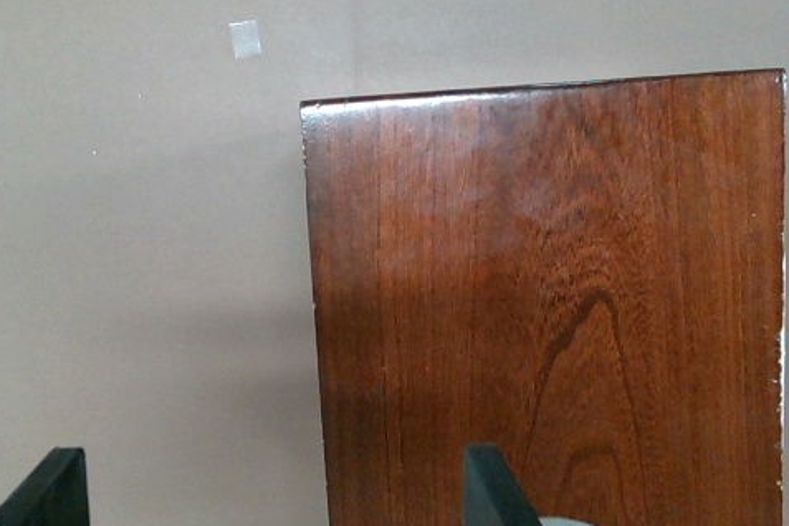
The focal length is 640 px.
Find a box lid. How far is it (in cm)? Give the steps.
Pixel: (551, 339)
Opposite edges: (317, 363), (781, 332)
Apparent size = √((781 - 317)² + (363 - 332)²) = 465 px
Real size ≈ 25.4 cm
Depth = focal length × real size / apparent size = 640 × 25.4 / 465 = 35.0 cm
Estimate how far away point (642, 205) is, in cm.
34.2
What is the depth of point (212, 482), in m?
0.59
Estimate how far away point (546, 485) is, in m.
0.36
